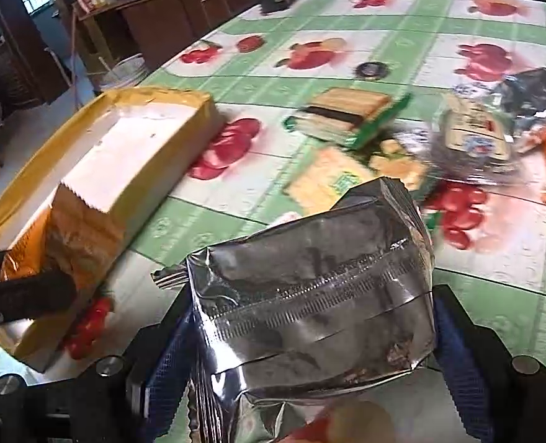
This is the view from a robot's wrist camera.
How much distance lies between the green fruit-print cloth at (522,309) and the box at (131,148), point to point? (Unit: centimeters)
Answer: approximately 39.2 cm
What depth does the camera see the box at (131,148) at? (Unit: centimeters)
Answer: approximately 40.0 cm
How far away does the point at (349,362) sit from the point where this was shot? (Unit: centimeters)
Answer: approximately 9.5 cm
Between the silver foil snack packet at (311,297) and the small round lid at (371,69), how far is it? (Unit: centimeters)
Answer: approximately 33.1 cm
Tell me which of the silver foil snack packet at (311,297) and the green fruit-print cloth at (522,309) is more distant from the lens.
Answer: the green fruit-print cloth
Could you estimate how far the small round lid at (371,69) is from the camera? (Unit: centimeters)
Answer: approximately 36.5 cm
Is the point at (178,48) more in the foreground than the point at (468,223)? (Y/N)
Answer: N
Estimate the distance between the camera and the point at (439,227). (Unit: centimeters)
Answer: approximately 22.2 cm
